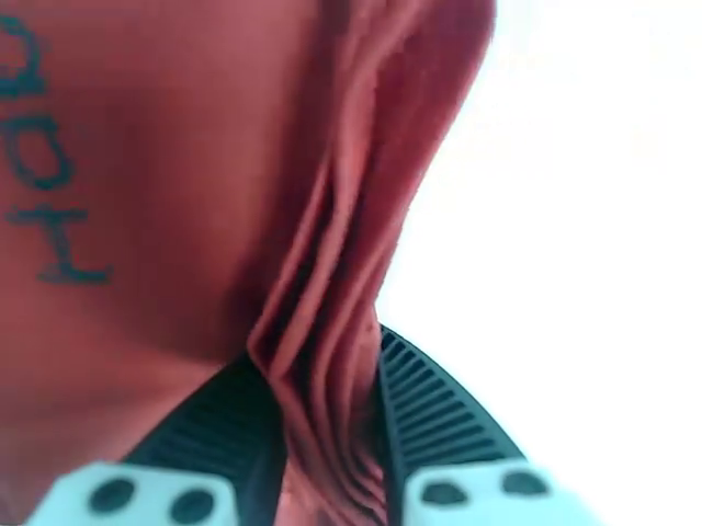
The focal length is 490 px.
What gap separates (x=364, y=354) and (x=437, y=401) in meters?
0.021

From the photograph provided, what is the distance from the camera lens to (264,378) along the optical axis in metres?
0.109

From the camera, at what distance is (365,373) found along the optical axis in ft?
0.372

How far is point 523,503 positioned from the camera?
0.072 meters

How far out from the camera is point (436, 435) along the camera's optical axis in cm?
9.0

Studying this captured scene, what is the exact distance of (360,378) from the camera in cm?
11.3

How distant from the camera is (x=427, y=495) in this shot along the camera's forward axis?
7.5 centimetres

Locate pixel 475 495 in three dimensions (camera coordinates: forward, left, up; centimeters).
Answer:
(7.3, -1.7, -3.4)

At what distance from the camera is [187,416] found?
3.72 inches

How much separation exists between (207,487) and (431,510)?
0.108ft

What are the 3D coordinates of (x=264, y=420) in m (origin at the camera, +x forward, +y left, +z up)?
(0.095, 0.019, -0.030)

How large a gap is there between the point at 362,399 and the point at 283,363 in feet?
0.066

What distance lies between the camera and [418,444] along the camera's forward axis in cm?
8.8

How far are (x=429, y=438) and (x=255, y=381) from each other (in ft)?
0.133

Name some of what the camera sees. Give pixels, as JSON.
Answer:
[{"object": "red shirt", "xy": [166, 219]}]
